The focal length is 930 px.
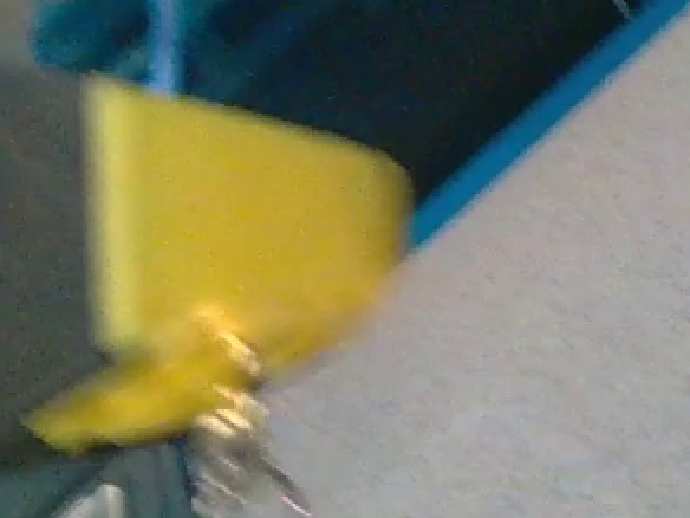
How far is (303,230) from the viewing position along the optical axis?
0.119m

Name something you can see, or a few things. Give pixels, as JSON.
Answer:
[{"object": "padlock", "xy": [244, 471]}]

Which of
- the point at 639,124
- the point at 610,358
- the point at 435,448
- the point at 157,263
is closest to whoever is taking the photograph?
the point at 157,263

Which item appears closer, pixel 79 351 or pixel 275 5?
pixel 79 351

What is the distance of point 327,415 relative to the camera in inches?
24.65

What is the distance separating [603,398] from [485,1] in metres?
0.407

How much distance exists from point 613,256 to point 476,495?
0.554ft

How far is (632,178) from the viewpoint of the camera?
1.928ft

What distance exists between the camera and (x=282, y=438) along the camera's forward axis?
25.33 inches

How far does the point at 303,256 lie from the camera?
119 mm

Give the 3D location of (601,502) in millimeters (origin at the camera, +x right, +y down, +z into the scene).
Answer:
(116, 110, 413)

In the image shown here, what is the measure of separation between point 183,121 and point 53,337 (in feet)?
0.104

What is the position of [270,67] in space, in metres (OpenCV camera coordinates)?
(-0.057, -0.150, 0.728)

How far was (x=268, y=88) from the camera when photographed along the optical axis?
73.3 centimetres

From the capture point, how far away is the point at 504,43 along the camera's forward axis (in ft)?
2.519

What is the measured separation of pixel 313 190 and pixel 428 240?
0.617 metres

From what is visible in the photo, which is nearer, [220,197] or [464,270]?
[220,197]

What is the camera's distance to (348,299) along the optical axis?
0.126m
